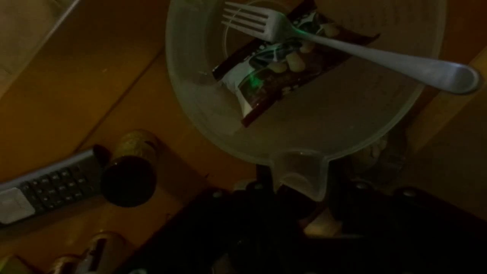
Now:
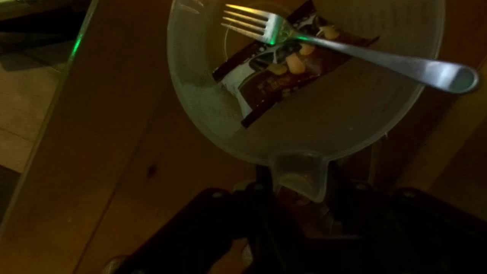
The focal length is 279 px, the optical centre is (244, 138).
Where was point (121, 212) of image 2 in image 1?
[159, 84]
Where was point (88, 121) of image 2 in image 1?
out of view
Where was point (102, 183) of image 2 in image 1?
[150, 44]
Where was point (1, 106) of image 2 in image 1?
out of view
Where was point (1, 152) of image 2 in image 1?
out of view
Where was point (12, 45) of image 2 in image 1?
out of view
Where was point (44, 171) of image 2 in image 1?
[97, 10]
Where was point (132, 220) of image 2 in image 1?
[166, 97]
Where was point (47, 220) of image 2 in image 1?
[81, 68]
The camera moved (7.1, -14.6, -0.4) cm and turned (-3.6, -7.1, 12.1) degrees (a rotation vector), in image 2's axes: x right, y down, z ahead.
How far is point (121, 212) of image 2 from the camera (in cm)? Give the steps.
Same point in image 1: (159, 84)
Lens distortion: small
Corrected for the turn = (159, 84) rotated by (3.6, 7.1, -12.1) degrees = (184, 83)
Disparity in y = 83 - 212 = -129 px
Pixels from centre = 83 - 138 = -55 px
Depth = (focal length * move down - pixels from centre * move ahead) / disparity = (279 * (-14.6) - (-55) * (-0.4)) / (-129) = (-4073.4 - 22) / (-129) = -4095.4 / (-129) = 31.7 cm
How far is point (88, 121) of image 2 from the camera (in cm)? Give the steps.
Same point in image 1: out of view, so can't triangulate
Depth by eye: about 27.6 cm
